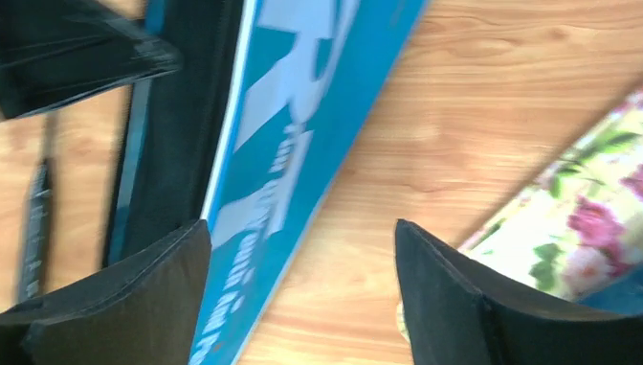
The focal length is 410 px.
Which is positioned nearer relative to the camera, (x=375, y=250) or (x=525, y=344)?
(x=525, y=344)

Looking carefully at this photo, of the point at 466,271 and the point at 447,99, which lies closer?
the point at 466,271

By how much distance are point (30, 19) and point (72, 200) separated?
299 millimetres

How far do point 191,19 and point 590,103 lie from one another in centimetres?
28.1

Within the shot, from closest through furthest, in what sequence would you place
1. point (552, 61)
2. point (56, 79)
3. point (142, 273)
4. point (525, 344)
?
point (525, 344) → point (142, 273) → point (56, 79) → point (552, 61)

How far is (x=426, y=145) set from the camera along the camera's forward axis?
0.332m

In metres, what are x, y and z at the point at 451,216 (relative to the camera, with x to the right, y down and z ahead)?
(0.102, 0.027, 0.330)

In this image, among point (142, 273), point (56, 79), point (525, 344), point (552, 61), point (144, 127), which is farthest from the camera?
point (552, 61)

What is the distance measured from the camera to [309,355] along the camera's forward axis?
36.3 centimetres

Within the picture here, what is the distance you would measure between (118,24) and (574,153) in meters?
0.308

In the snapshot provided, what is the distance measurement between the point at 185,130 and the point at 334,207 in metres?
0.159

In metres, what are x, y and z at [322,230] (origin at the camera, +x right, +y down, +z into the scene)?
(0.001, 0.041, 0.354)

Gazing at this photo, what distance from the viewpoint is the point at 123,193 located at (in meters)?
0.232

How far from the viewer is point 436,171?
331 millimetres

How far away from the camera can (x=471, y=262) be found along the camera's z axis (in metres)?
0.102

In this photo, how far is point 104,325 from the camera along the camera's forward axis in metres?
0.069

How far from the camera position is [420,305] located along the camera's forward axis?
0.112 meters

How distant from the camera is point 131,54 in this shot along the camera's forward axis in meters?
0.197

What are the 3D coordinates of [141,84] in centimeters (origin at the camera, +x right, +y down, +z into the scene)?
(-9.6, -5.2, 21.2)

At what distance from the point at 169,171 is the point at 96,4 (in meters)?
0.094

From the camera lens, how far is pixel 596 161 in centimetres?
30.2

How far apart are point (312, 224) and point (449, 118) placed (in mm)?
141

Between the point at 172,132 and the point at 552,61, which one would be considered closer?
the point at 172,132
